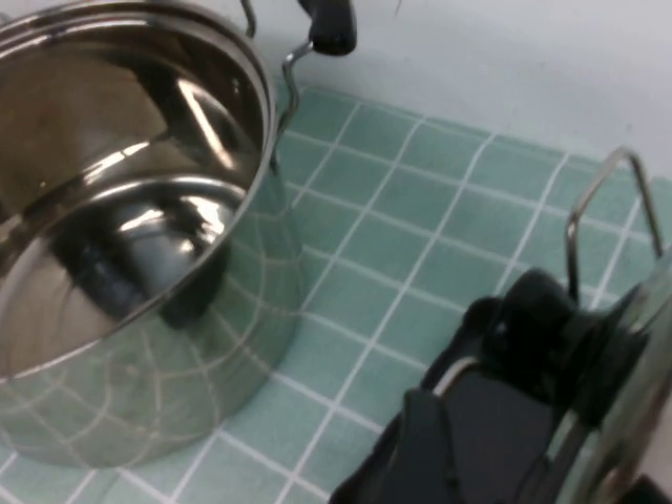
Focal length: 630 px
closer to camera (the point at (635, 280) vs the point at (404, 132)): The point at (635, 280).
the point at (579, 272) depth (from camera): 355 millimetres.
the point at (635, 280)–the point at (579, 272) distance: 29 millimetres.
nearer of the point at (657, 189) and the point at (80, 389): The point at (80, 389).
Distance (the point at (51, 194), the point at (657, 189)): 374 millimetres.
the point at (51, 194) range from camera: 415 millimetres.
dist the point at (396, 176) to the point at (80, 389): 245 millimetres.
